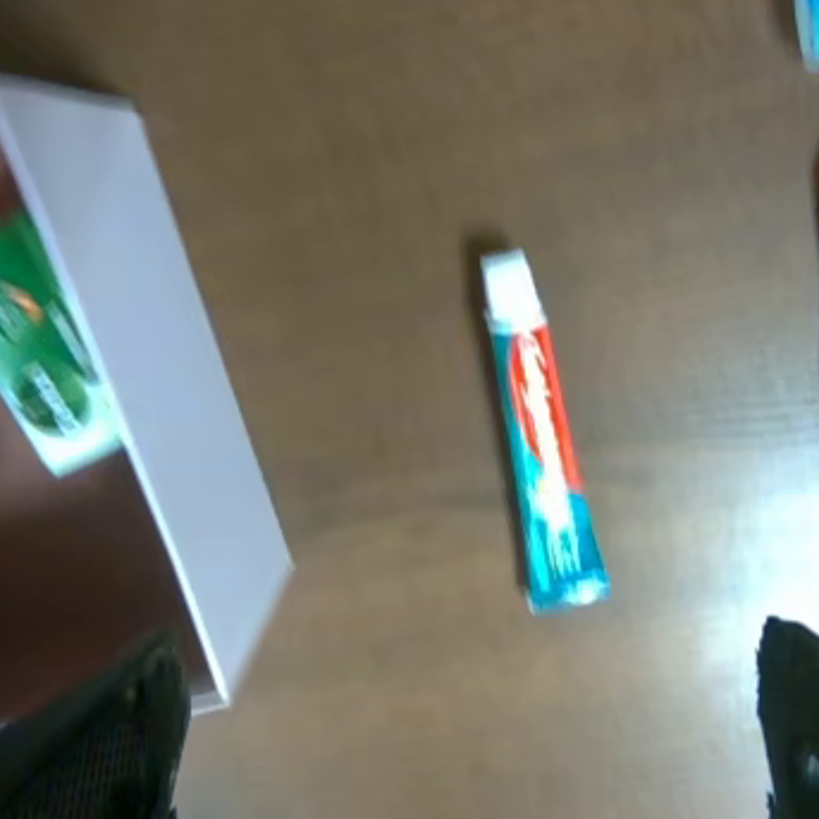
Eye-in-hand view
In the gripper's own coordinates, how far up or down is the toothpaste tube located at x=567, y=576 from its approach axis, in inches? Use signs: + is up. -5.1
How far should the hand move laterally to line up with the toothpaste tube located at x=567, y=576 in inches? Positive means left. -1.8
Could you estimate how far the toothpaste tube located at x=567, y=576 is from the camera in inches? 12.4
